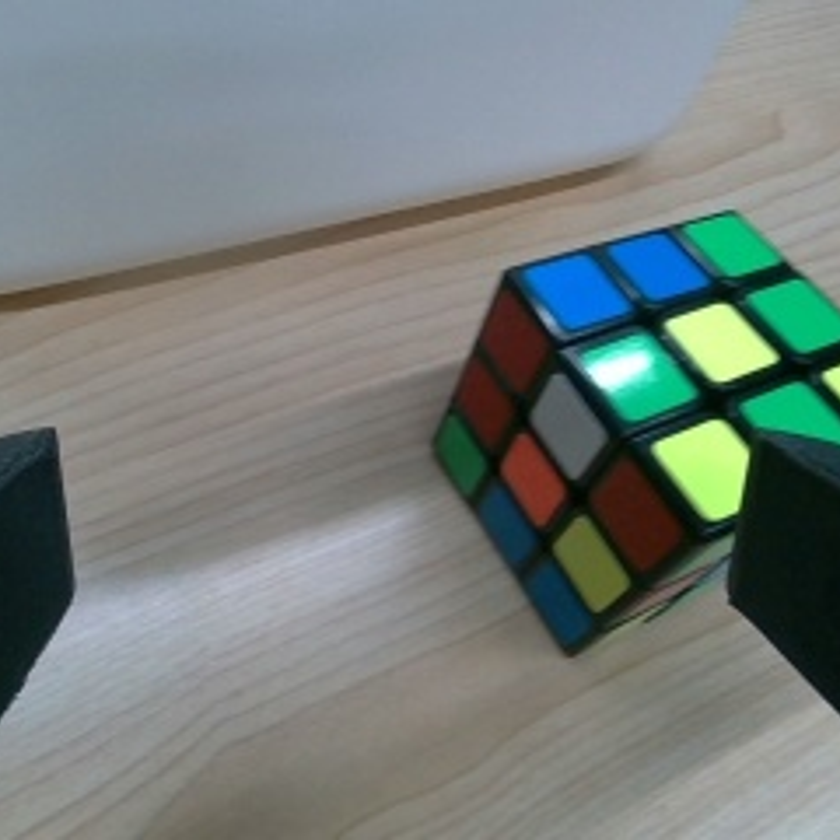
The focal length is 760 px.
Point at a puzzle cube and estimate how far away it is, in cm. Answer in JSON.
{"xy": [663, 341], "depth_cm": 12.7}
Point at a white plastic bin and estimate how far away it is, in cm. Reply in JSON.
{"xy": [40, 141], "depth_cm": 15.1}
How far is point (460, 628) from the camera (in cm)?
15.4
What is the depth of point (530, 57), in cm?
18.3
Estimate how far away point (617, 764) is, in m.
0.142
